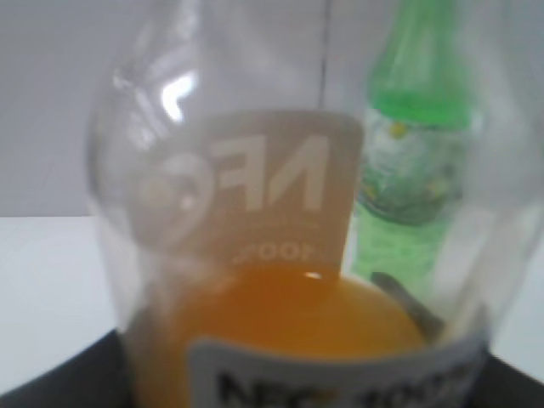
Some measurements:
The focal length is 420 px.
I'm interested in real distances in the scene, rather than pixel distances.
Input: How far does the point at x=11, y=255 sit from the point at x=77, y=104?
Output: 136 mm.
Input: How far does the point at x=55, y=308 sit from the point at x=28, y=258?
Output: 72 mm.
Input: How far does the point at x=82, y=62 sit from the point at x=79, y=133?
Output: 63 mm.
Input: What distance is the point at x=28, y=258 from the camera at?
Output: 337 mm.
